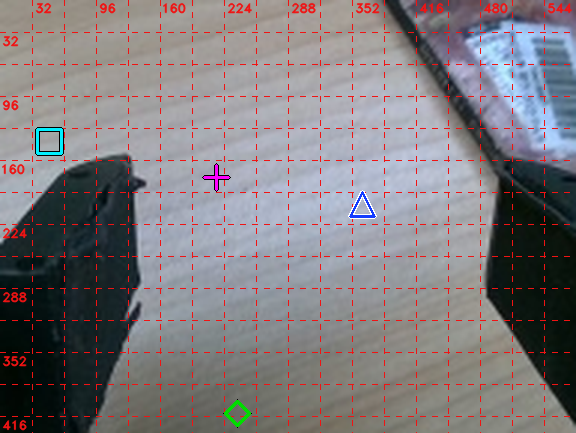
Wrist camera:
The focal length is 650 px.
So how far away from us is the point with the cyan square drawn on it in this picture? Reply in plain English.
I'd estimate 14.0 cm.
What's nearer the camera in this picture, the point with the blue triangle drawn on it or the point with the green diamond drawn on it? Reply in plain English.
The nearer one is the point with the green diamond drawn on it.
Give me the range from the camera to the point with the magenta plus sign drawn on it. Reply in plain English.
14.4 cm from the camera.
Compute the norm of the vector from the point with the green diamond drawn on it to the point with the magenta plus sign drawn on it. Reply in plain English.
Close to 5.1 cm.
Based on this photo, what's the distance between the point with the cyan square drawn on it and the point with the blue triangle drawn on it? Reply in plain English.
Approximately 7.2 cm.
